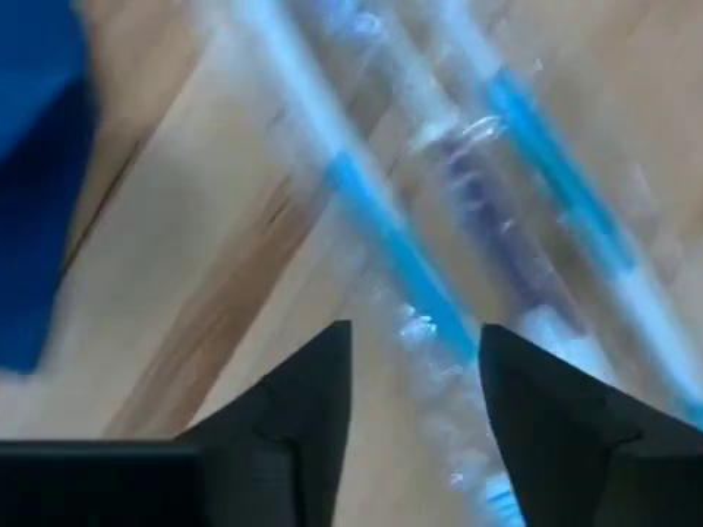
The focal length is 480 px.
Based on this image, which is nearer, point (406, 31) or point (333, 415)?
point (333, 415)

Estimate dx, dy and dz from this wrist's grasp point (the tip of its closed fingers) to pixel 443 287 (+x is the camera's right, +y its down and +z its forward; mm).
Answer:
(9, -14, 14)

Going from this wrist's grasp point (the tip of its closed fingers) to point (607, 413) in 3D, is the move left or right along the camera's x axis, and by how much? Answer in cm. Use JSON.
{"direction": "right", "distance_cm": 2.0}

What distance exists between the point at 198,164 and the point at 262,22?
0.036 meters

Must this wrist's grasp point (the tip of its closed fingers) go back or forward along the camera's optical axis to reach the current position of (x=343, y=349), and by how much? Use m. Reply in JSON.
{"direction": "back", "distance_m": 0.018}

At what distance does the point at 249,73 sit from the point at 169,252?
4.7cm

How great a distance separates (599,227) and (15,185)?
0.141 metres

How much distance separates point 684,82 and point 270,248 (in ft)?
0.394

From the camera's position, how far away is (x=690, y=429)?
5.9 centimetres

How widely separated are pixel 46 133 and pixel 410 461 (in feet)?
0.384

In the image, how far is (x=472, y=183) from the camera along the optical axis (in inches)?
4.73

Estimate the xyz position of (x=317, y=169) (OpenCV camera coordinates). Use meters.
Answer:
(-0.008, -0.023, 0.118)

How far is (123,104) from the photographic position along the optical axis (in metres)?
0.112

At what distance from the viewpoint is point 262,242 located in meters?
0.118

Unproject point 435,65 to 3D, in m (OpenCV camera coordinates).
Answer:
(0.021, -0.049, 0.116)

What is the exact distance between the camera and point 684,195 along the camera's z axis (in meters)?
0.128

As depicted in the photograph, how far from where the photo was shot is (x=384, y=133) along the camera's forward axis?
0.386ft

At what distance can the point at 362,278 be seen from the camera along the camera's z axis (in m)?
0.121

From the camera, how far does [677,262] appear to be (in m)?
0.129

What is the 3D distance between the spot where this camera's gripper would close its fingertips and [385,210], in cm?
3.5

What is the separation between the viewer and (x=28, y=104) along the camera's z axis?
0.310 feet

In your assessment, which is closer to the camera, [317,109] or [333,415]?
[333,415]

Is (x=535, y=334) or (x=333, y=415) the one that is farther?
(x=535, y=334)

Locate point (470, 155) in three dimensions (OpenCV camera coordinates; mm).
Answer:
(30, -27, 120)

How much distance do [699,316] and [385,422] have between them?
96mm
